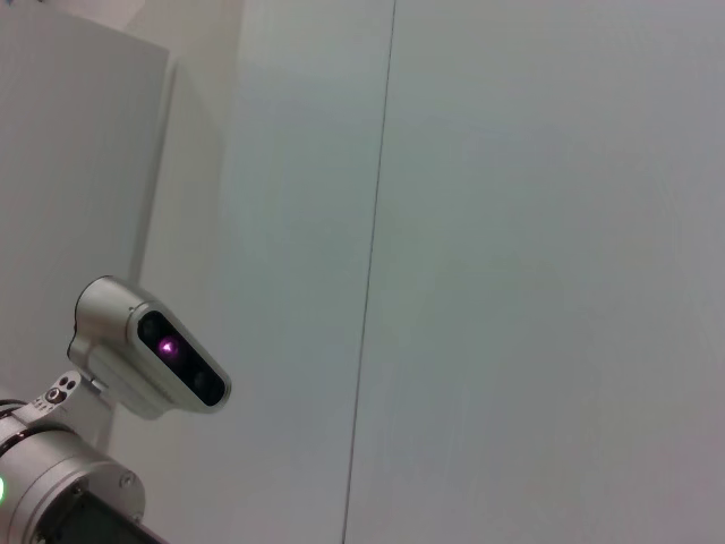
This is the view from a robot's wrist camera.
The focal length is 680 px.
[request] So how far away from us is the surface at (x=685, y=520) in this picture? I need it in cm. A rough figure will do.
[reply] 42 cm.
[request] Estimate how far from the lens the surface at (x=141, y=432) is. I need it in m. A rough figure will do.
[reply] 1.09 m.
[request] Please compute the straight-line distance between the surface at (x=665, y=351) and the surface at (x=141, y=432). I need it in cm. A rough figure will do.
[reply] 87 cm.
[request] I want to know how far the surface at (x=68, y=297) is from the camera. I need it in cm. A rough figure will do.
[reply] 124 cm.
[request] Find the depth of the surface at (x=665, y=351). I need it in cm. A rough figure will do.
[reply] 45 cm.
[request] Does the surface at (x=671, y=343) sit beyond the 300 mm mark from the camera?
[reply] Yes.
